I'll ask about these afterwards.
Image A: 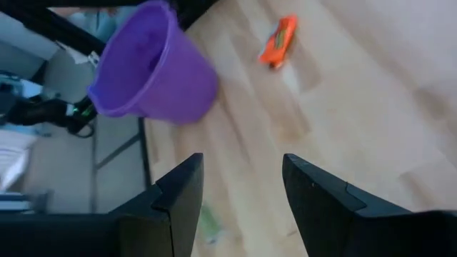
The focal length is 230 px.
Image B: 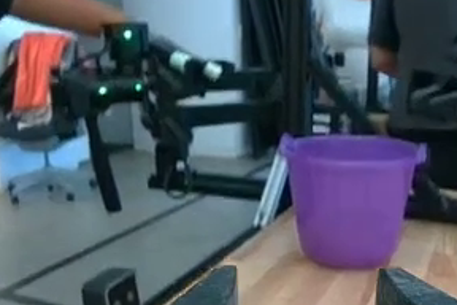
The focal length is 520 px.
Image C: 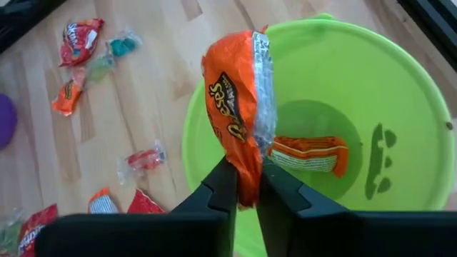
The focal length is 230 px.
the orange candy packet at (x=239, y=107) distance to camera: 82 mm
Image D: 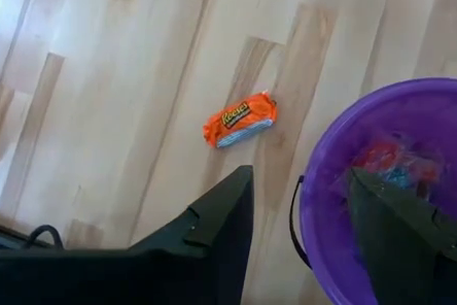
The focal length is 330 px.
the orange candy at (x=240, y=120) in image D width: 37 mm
